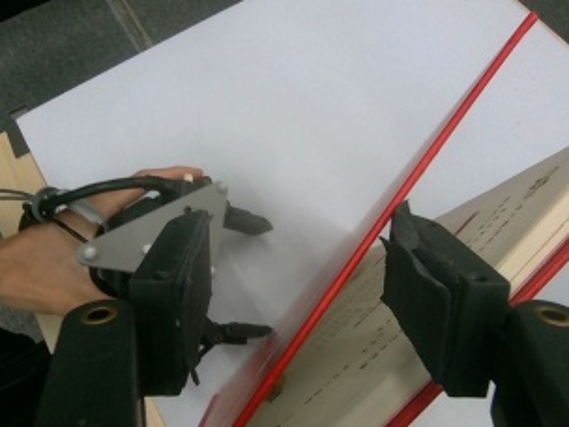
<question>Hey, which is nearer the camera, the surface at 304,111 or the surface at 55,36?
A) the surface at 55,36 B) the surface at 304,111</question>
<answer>B</answer>
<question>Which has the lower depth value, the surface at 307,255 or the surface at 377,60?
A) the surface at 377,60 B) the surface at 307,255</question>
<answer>B</answer>
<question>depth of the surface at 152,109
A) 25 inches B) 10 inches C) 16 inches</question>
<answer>C</answer>
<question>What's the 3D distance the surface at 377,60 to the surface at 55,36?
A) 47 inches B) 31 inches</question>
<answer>A</answer>
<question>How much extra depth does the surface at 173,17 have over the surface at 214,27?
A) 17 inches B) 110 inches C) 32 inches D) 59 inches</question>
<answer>C</answer>
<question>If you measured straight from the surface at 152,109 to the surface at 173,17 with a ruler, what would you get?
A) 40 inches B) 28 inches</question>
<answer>A</answer>
